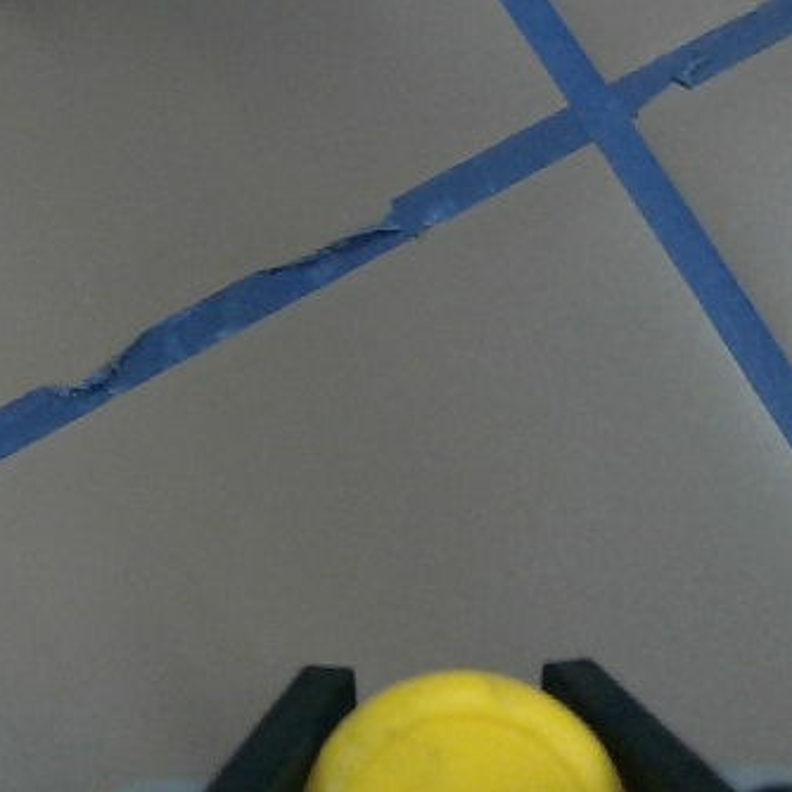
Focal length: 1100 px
distance from camera to the yellow button at 461,781? Say it as you would aloud.
thirteen centimetres

